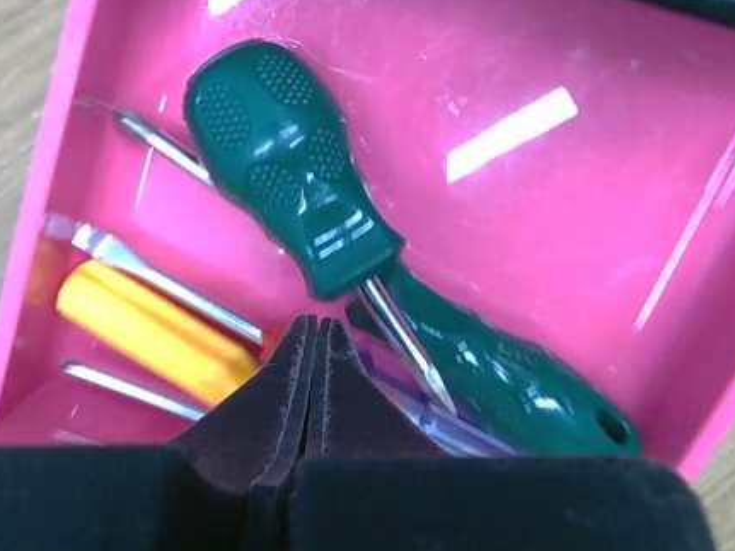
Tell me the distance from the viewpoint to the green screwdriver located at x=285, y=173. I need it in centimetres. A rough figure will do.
15 centimetres.
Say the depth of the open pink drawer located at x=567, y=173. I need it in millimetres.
173 millimetres.
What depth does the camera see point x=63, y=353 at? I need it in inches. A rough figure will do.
7 inches.
